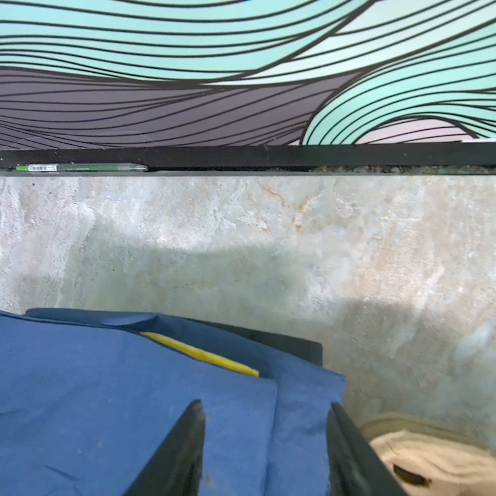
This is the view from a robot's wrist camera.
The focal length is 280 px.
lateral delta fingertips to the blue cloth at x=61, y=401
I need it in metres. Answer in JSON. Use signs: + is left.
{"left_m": 0.118}
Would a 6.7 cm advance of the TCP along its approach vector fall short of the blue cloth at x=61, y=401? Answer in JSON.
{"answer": false}
